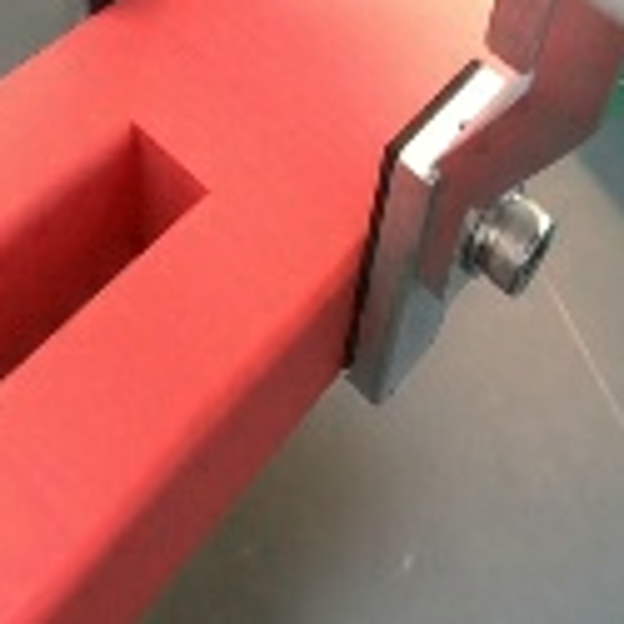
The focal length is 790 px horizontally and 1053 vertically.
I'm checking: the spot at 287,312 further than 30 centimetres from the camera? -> no
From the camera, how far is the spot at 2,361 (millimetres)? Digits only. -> 131
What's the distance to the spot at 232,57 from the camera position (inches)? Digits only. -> 5.9
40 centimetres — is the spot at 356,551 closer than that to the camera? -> yes
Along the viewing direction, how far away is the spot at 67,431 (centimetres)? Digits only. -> 10.3
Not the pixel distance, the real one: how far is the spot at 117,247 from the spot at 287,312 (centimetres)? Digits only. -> 4.5
